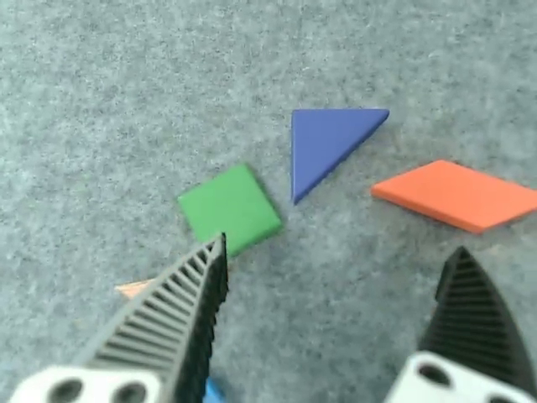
i wonder if the green square is wider than 5 centimetres
No

The green square near (228,207) is how far from the orange parallelogram near (457,195) in cm?
9.2 centimetres

How far is the orange parallelogram from where the picture was taken in cm?
15.4 centimetres

Report the depth value at the green square. Answer in cm.
15.7 centimetres

Estimate the distance between the camera and the blue triangle. Answer in cm.
16.7 centimetres

